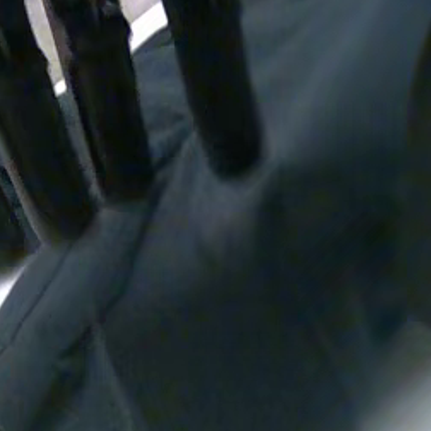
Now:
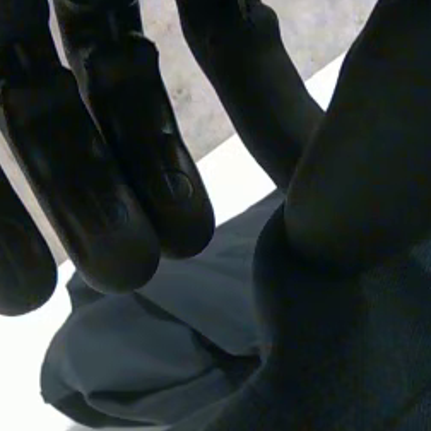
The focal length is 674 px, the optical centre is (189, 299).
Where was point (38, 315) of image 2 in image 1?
out of view
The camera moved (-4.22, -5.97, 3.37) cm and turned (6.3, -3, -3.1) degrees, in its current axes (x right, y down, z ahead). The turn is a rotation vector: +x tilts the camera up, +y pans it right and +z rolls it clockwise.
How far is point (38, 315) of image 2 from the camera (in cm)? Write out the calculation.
Match in image 1: out of view, so can't triangulate
Depth ≈ 61.2 cm
